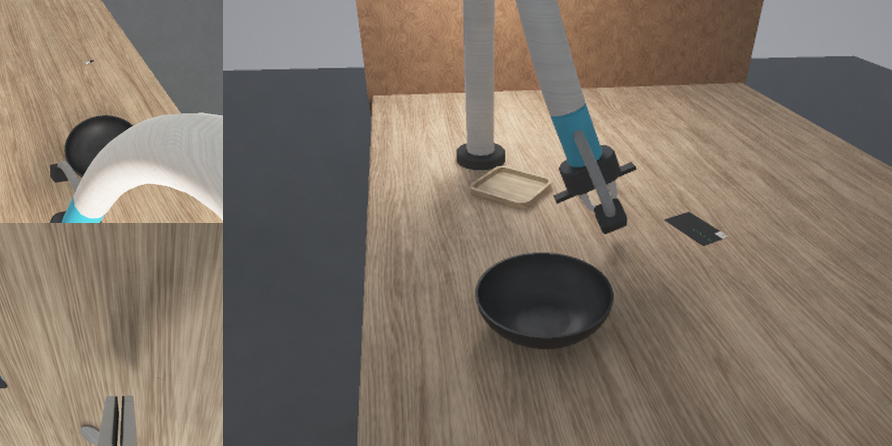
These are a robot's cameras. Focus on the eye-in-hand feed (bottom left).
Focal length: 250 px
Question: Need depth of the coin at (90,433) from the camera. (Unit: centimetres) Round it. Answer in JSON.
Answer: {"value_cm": 18}

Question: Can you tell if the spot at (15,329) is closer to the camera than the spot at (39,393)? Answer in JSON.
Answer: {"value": true}

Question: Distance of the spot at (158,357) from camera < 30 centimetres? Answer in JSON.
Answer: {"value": true}

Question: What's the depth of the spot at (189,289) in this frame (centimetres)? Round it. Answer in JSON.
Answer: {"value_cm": 9}

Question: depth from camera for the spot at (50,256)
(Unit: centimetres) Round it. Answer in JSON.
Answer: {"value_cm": 12}

